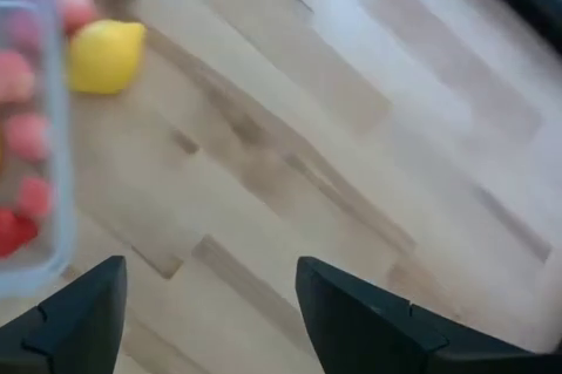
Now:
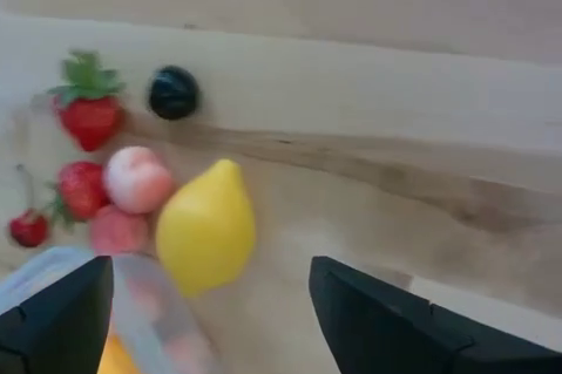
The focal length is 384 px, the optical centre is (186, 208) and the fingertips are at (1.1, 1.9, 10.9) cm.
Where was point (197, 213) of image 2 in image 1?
[112, 37]
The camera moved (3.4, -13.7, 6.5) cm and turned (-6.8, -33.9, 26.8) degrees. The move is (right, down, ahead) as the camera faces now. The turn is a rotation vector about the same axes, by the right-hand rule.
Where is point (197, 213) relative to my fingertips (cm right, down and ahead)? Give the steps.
Match in image 1: (112, 37)
Lens distortion: small
Corrected for the turn = (112, 37) rotated by (6.8, 33.9, -26.8) degrees = (253, -19)
Disparity in y = -19 − 213 = -232 px
Pixels from centre = -19 − 208 = -227 px
Depth = (focal length × move down − pixels from centre × move ahead) / disparity = (384 × (-13.7) − (-227) × 6.5) / (-232) = (-5260.8 − (-1475.5)) / (-232) = -3785.3 / (-232) = 16.3 cm
Right of the camera = (x − centre x) × depth / focal length = (197 − 186) × 16.3 / 384 = 0.5 cm
Down from the camera = (y − centre y) × depth / focal length = (213 − 208) × 16.3 / 384 = 0.2 cm
From the fingertips = (right, down, depth) − fingertips = (0.5, 0.2, 16.3) − (1.1, 1.9, 10.9) = (-0.6, -1.7, 5.4) cm
Between the fingers? no
